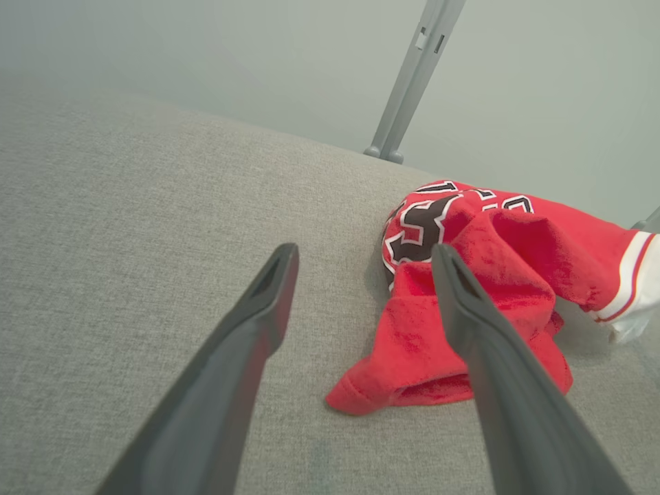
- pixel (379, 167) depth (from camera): 39cm.
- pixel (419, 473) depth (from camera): 16cm.
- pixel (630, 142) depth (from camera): 74cm.
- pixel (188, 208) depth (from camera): 24cm.
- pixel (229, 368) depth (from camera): 7cm.
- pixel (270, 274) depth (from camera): 9cm.
